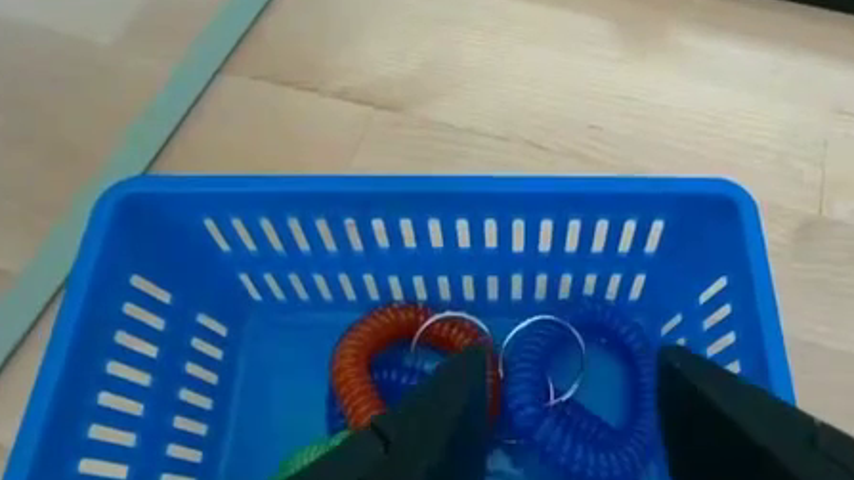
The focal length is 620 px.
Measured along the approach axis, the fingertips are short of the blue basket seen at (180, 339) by 46 millimeters.
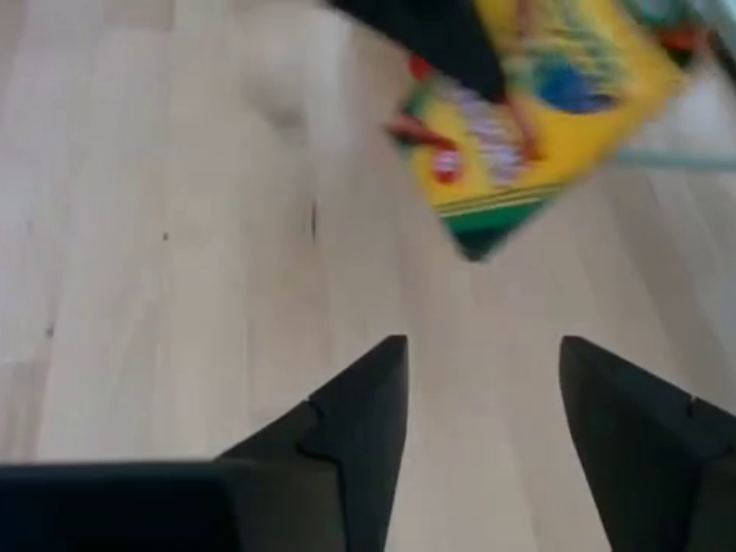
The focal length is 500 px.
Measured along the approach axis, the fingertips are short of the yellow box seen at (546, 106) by 80 millimeters.
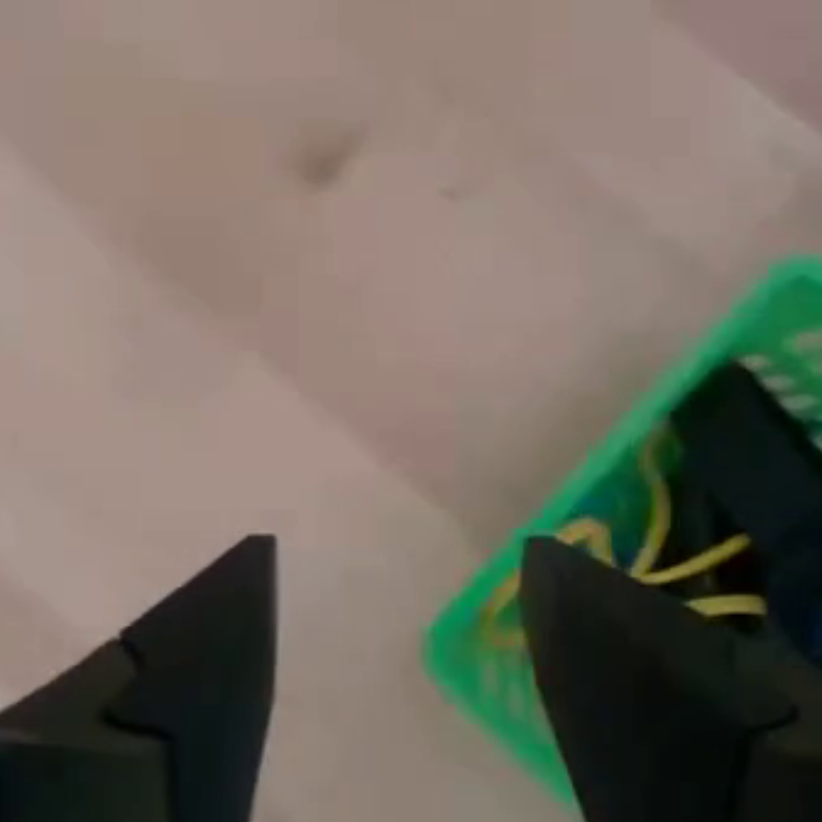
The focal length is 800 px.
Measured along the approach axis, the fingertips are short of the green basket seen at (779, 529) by 59 millimeters.
